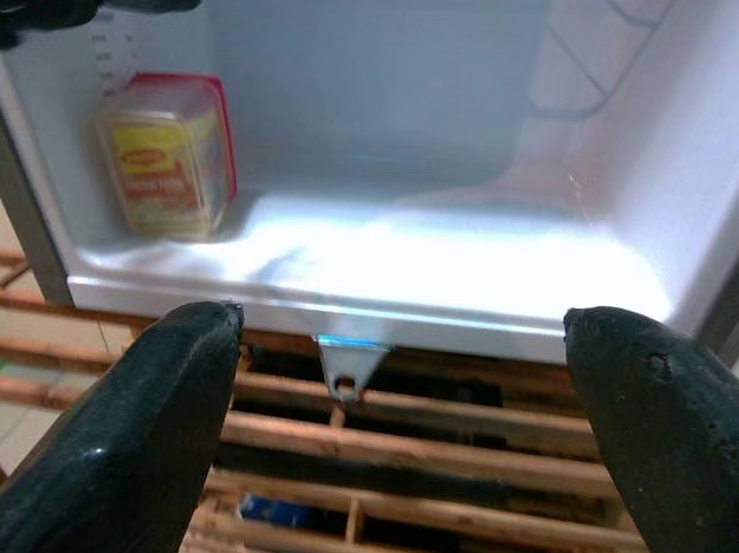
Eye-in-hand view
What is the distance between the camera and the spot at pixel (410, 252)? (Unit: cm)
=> 31.1 cm
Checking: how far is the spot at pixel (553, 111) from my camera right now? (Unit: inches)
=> 15.6 in
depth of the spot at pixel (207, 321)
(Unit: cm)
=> 7.9 cm
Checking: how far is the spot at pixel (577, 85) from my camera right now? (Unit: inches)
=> 15.0 in
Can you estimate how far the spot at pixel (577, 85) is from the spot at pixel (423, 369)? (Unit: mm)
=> 266 mm
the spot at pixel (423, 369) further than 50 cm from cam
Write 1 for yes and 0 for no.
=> 0
